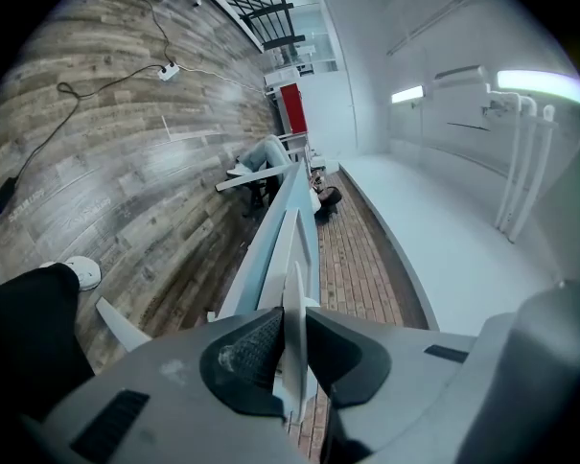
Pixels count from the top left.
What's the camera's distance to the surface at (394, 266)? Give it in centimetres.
101.6 cm

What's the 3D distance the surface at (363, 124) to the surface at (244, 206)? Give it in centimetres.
405.3 cm

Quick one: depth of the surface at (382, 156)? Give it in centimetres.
328.9 cm

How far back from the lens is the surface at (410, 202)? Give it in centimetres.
140.1 cm

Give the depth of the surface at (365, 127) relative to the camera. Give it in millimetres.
3279 mm

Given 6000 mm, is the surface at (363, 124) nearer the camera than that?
yes

